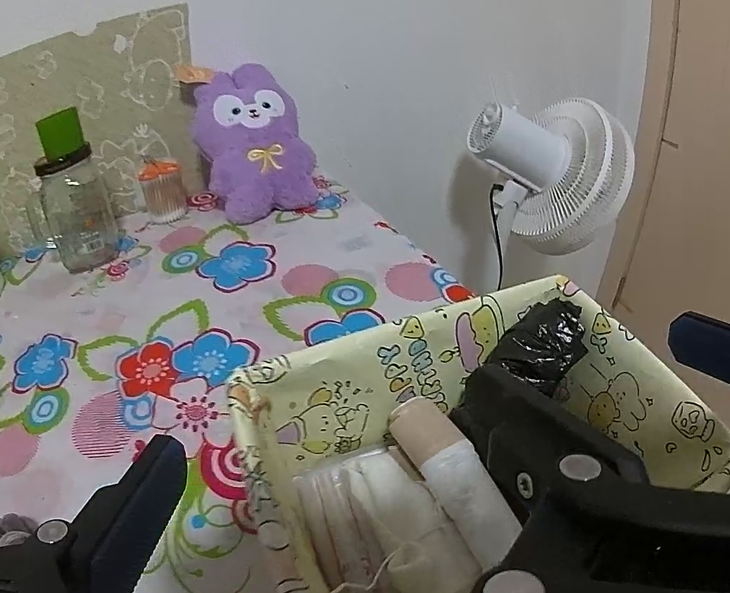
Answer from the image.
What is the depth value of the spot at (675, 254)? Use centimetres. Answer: 96.9 centimetres
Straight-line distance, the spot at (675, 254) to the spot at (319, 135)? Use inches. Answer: 37.5 inches
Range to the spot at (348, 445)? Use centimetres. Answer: 23.4 centimetres
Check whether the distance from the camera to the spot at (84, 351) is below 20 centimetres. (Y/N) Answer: N
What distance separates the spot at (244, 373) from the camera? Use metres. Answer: 0.186 metres
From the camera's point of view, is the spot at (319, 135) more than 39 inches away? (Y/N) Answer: N
